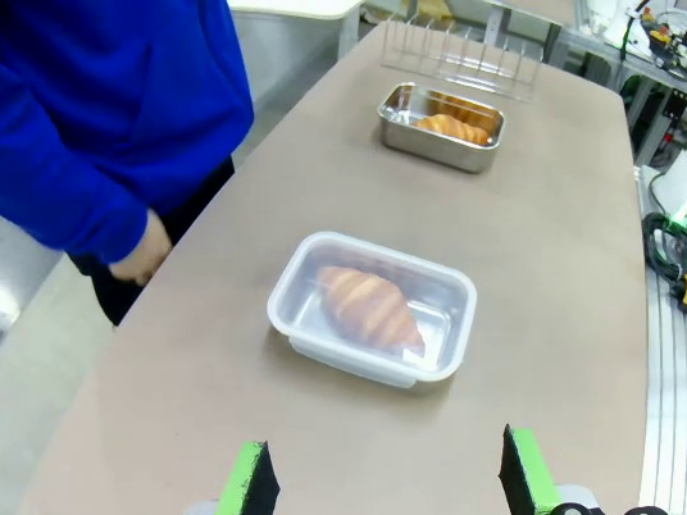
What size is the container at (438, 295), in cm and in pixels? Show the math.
True size ≈ 19.8 cm
Edge pixels: (277, 282), (466, 341)
Size in the image = √((466 − 277)² + (341 − 282)²) = 198 px
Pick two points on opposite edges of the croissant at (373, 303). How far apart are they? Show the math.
True size ≈ 7.0 cm
Edge pixels: (361, 341), (382, 278)
Size in the image = √((382 − 361)² + (341 − 278)²) = 66 px
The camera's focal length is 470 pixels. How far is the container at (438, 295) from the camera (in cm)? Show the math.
Depth = focal length × true size / size in the image = 470 × 19.8 / 198 = 47.0 cm
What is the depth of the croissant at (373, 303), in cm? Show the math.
Depth = focal length × true size / size in the image = 470 × 7.0 / 66 = 49.8 cm
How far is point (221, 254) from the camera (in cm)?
53.6
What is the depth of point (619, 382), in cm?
49.3
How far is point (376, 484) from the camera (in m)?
0.408
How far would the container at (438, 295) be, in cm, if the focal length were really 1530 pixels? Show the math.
Depth = focal length × true size / size in the image = 1530 × 19.8 / 198 = 153.0 cm
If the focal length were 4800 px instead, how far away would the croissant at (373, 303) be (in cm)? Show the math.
Depth = focal length × true size / size in the image = 4800 × 7.0 / 66 = 509.1 cm
